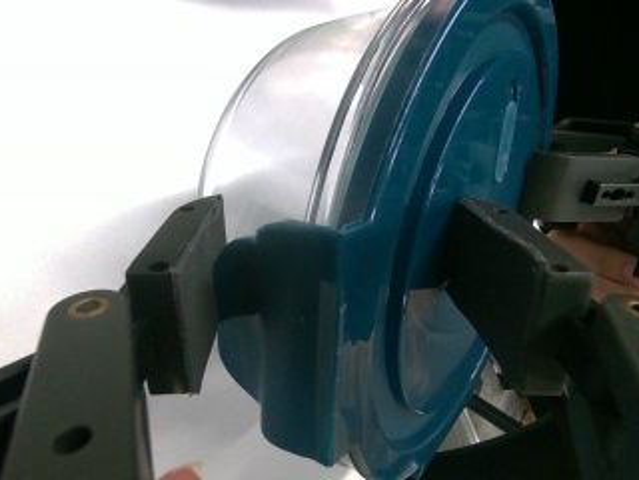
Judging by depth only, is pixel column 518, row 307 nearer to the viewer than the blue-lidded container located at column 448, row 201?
yes
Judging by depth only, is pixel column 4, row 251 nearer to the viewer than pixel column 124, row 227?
yes
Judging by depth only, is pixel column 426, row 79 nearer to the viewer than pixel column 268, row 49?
yes
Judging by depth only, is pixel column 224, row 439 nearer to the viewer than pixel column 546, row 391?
no
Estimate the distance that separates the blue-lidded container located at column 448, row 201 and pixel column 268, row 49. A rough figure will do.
182 mm
